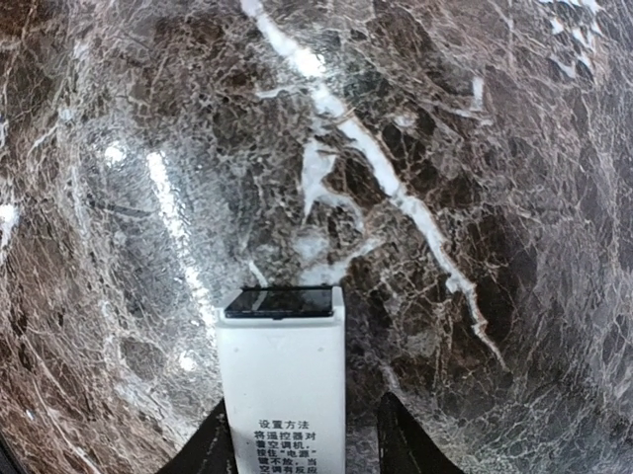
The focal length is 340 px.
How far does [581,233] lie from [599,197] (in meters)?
0.016

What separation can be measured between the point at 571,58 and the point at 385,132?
79mm

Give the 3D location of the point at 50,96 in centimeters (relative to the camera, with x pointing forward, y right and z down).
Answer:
(9.4, -9.6, -5.3)

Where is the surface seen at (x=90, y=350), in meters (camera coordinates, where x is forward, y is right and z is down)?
(0.101, -0.079, 0.041)

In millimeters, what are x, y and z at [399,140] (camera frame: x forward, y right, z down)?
(89, 25, -27)

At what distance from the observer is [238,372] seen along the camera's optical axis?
0.231ft

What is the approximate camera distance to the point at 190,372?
0.324 feet

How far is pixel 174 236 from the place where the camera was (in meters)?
0.095

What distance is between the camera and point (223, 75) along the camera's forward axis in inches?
3.55

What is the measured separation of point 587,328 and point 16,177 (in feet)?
0.730

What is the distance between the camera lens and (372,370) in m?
0.095

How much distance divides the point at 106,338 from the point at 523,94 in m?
0.160

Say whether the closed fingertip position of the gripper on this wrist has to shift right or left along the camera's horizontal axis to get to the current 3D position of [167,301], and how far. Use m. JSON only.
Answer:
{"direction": "left", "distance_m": 0.043}

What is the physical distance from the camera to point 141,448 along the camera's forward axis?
10.4 cm

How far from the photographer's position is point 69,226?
3.83 inches

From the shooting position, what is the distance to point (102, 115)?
93mm

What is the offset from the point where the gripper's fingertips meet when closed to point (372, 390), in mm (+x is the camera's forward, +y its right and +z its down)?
(2, 20, -5)

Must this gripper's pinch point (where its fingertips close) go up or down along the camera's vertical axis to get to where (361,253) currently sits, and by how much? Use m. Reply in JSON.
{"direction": "up", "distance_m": 0.048}

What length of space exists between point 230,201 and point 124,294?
4.8 cm

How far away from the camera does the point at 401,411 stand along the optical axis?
78 mm

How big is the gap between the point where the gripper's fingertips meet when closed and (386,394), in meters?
0.024

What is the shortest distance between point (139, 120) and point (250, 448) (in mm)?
99
